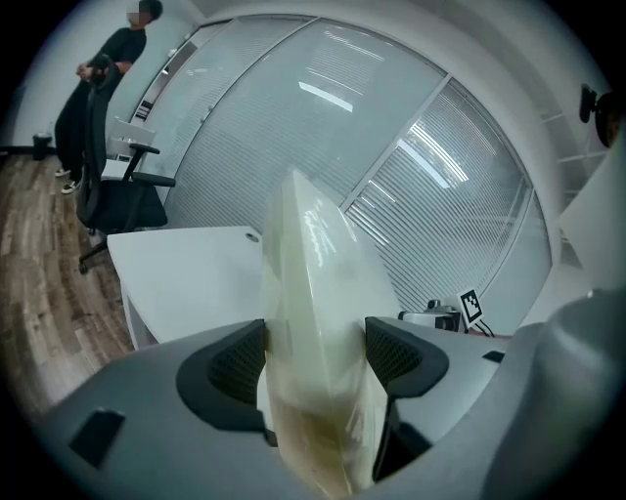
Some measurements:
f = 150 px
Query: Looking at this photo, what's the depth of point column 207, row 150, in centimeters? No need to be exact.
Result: 69 cm.
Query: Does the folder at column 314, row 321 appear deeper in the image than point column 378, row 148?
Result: No.
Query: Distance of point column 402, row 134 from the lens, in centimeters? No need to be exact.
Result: 56 cm.
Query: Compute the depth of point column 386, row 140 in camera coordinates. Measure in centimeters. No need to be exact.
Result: 58 cm.
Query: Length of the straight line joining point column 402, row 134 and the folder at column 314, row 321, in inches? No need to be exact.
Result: 35 in.
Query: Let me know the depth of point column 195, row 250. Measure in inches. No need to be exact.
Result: 13 in.
